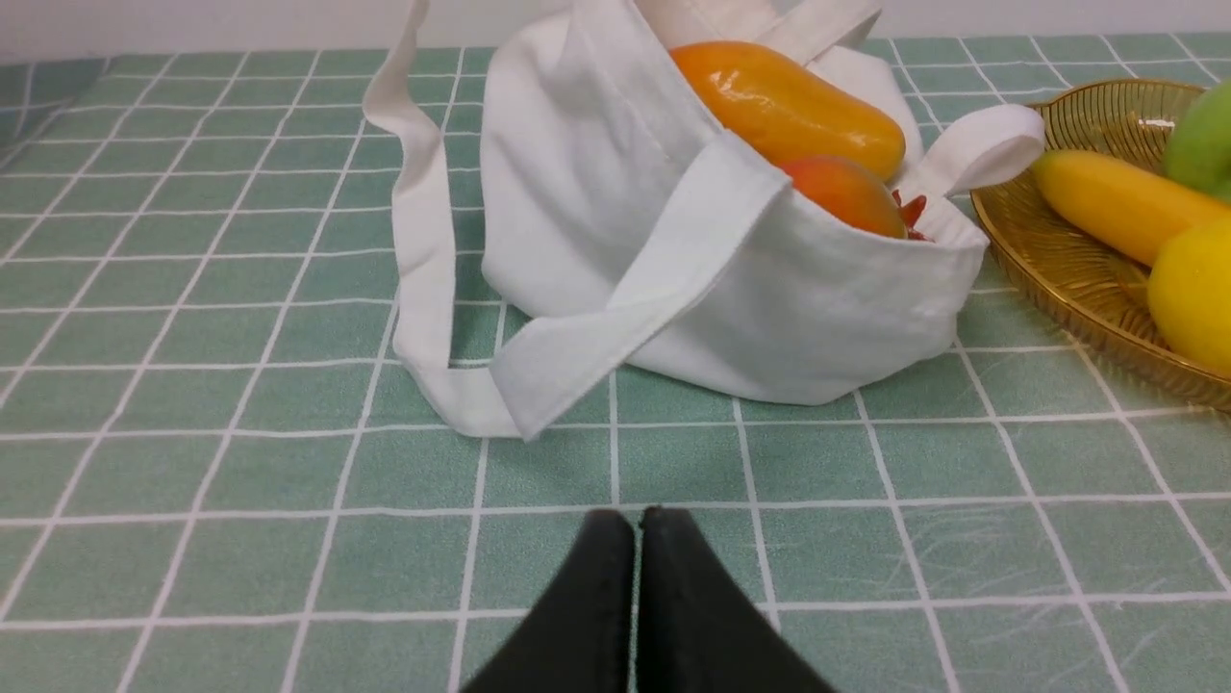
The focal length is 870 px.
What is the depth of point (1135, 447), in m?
0.314
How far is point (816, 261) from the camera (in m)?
0.268
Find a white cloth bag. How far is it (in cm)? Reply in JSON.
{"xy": [677, 268], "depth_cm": 23.4}
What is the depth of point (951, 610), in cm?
26.4
